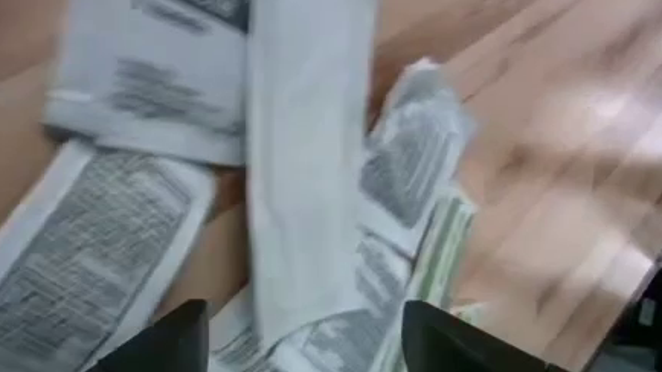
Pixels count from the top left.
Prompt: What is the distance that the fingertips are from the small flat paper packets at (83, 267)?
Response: approximately 2.0 in

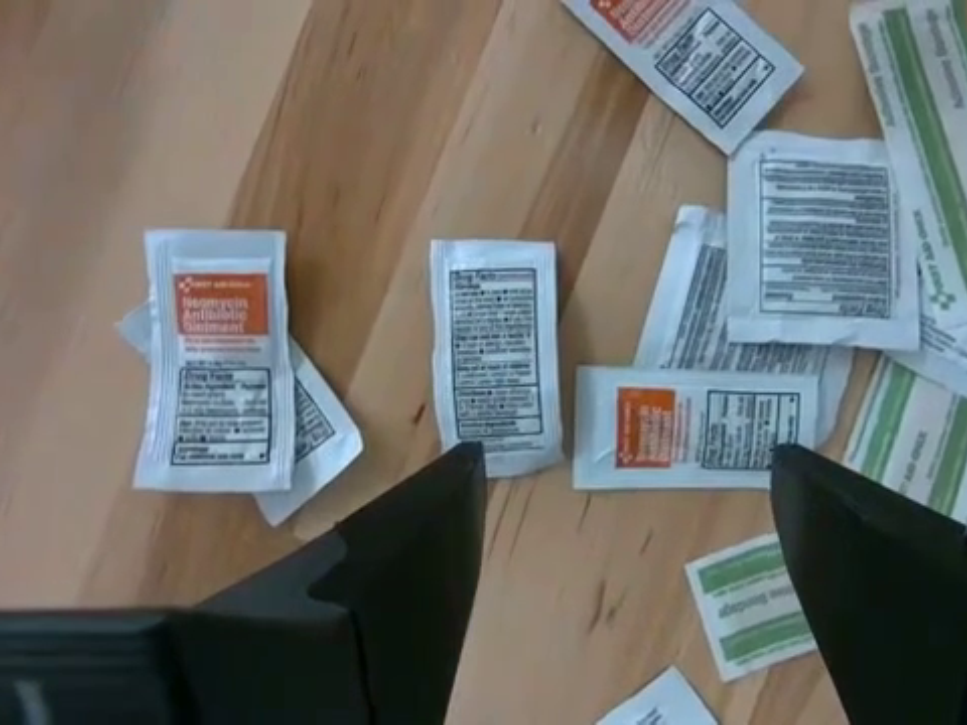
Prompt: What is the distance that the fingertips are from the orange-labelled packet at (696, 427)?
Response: approximately 2.6 in

